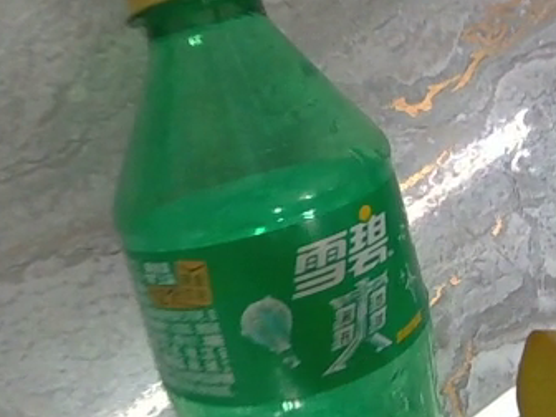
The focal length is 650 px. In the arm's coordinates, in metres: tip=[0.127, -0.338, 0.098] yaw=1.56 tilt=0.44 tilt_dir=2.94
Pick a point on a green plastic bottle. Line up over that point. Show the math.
Green plastic bottle: at (273, 293)
Spot straight below the gripper: (213, 323)
Offset right in the picture ≈ 0.011 m
Offset up in the picture ≈ 0.005 m
Picture right, in the arm's axes = (cos(yaw), sin(yaw)) = (cos(1.56), sin(1.56)) = (0.011, 1.000)
Picture up, in the arm's axes = (-sin(yaw), cos(yaw)) = (-1.000, 0.011)
Move = offset right × picture right + offset up × picture up = 0.011 × (0.011, 1.000) + 0.005 × (-1.000, 0.011) = (-0.005, 0.011) m
Target = tip + move = (0.127, -0.338) + (-0.005, 0.011) = (0.122, -0.327) m
Length of the move = √((-0.005)² + 0.011²) = 0.012 m
Lined up already (within 0.02 m)? 0.012 < 0.02, so yes
